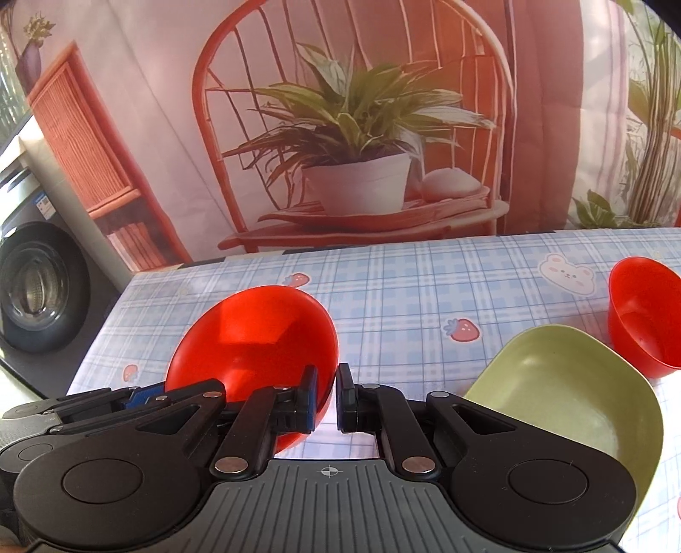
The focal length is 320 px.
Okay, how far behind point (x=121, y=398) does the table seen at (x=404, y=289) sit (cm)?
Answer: 13.8 centimeters
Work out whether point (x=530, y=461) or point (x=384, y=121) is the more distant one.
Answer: Point (x=384, y=121)
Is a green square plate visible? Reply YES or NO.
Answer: YES
